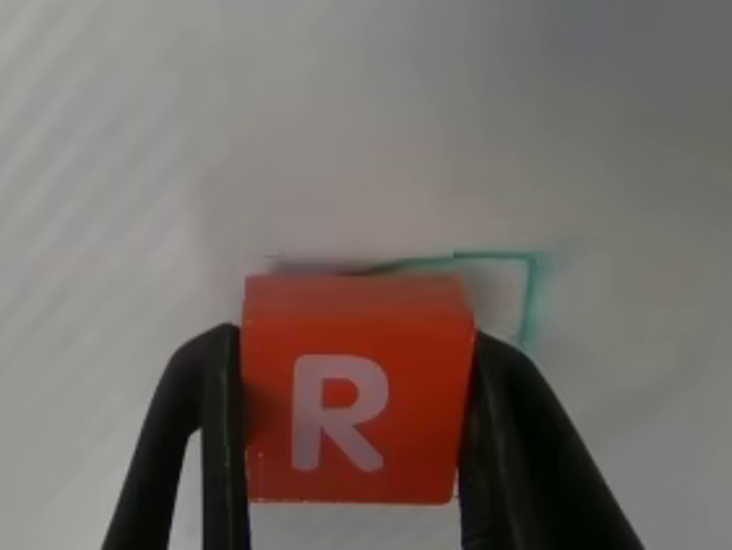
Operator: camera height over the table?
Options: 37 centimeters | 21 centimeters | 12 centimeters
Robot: 12 centimeters
